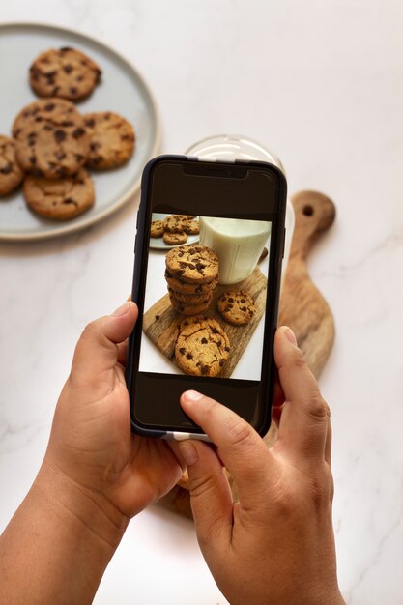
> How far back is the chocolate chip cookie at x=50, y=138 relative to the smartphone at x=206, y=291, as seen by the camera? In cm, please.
15.3 cm.
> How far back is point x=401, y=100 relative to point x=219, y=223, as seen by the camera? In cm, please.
21.1 cm.
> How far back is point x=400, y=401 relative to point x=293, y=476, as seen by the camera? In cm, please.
17.4 cm.
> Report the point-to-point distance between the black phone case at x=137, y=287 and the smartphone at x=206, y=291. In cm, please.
3.8 cm.
